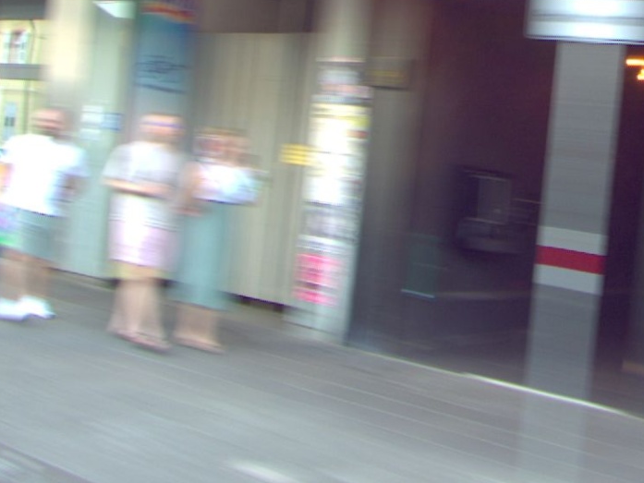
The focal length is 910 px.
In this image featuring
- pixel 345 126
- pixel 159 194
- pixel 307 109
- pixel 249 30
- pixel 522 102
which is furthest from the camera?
pixel 249 30

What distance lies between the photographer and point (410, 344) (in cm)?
818

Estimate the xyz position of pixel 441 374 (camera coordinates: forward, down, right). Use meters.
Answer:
(7.50, 1.06, 0.97)

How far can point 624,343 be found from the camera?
389 inches

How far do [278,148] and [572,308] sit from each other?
145 inches

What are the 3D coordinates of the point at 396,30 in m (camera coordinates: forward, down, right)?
(7.94, -1.75, 0.65)

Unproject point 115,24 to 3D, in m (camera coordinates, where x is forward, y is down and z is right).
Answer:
(10.81, -2.29, -2.17)

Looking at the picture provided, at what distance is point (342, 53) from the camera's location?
27.5 feet

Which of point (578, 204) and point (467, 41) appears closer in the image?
point (467, 41)

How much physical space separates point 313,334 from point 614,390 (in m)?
2.83

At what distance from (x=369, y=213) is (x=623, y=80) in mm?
4435

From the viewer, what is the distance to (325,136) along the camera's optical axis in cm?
852

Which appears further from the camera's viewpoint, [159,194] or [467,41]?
[467,41]

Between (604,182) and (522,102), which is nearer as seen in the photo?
(522,102)

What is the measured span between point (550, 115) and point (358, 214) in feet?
9.23

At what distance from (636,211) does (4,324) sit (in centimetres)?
737

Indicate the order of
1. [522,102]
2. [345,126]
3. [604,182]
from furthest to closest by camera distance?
[604,182]
[522,102]
[345,126]

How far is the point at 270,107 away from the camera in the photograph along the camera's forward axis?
404 inches

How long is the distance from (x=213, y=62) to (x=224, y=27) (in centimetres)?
83

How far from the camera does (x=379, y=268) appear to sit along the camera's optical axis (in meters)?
8.03

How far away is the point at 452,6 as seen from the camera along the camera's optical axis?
8002mm

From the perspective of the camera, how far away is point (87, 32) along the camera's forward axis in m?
11.2

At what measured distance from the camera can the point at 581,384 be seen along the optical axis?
725cm
